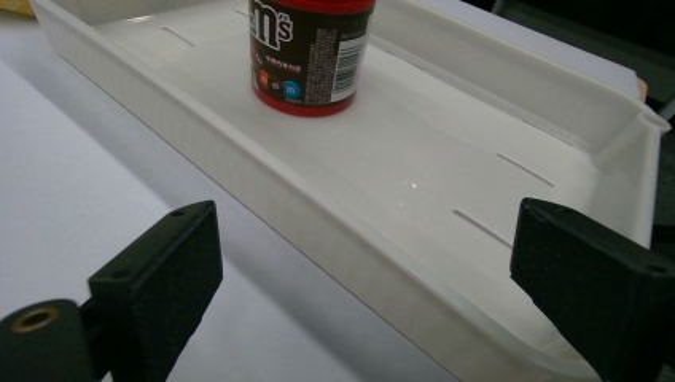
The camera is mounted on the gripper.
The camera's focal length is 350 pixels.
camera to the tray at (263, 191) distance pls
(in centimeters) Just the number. 14.0
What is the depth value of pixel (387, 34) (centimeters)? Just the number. 28.4
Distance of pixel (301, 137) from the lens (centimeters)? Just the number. 19.1
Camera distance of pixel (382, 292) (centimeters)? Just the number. 12.5
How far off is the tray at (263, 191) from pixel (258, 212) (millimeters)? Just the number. 16
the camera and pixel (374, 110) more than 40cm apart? No
